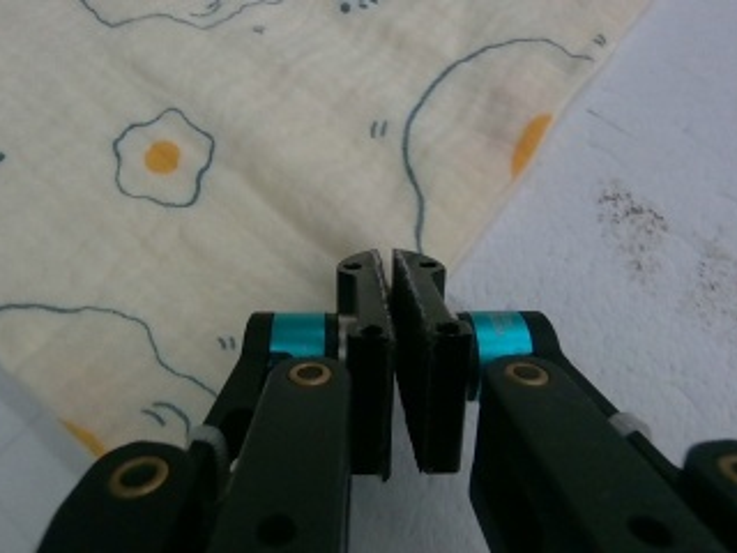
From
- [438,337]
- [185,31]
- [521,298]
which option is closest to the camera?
[438,337]

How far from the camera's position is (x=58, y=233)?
11.6 centimetres

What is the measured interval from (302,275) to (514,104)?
0.078 meters

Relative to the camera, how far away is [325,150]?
0.131 meters

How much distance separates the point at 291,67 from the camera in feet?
0.466

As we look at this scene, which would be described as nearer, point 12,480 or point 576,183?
point 12,480

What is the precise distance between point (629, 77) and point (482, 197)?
6.4cm

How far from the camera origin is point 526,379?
0.235 feet

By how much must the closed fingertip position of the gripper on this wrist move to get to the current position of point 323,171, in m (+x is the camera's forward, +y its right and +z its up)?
(0.016, -0.012, 0.033)

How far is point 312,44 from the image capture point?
146 mm

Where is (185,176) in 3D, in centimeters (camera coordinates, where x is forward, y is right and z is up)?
(12.5, -4.7, 2.6)

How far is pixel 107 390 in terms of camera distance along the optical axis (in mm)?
102

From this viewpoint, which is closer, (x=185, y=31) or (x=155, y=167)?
(x=155, y=167)

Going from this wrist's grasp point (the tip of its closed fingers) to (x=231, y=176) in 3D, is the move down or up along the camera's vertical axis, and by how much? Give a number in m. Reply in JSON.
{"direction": "up", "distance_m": 0.032}

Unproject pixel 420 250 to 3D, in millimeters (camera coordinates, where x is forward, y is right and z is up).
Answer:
(121, 12, 6)

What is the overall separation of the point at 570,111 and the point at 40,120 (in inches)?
5.71

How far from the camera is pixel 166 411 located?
102mm

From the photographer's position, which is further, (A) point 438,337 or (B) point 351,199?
(B) point 351,199

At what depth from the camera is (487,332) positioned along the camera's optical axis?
3.16 inches

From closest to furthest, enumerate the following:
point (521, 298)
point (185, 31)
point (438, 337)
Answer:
point (438, 337)
point (521, 298)
point (185, 31)

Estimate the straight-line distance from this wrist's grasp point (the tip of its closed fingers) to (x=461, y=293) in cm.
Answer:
2.1

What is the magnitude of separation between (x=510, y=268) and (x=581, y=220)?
24 mm

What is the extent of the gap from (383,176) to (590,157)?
56mm

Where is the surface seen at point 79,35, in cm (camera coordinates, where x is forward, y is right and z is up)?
(14.2, -8.6, 7.2)

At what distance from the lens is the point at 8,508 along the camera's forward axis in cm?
9.2

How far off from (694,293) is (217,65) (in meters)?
0.137

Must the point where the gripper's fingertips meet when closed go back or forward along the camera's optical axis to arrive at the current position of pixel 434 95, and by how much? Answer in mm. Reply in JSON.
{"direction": "forward", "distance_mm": 29}
